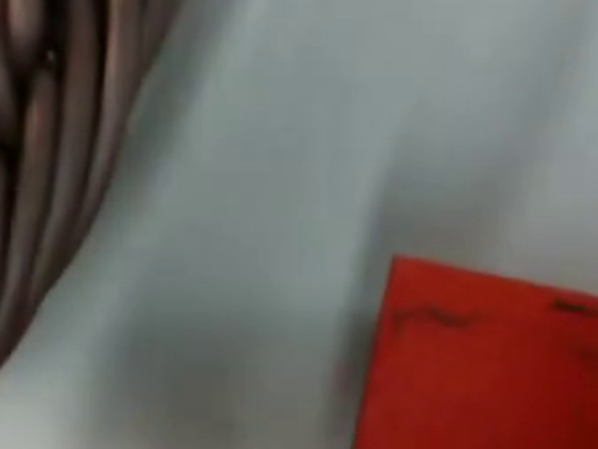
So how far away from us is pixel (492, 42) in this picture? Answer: 6.7 inches
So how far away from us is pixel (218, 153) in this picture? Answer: 6.6 inches
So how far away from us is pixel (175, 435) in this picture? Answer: 6.2 inches
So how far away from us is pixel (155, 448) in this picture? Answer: 6.2 inches
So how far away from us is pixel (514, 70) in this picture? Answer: 6.7 inches
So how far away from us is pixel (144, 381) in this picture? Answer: 6.3 inches
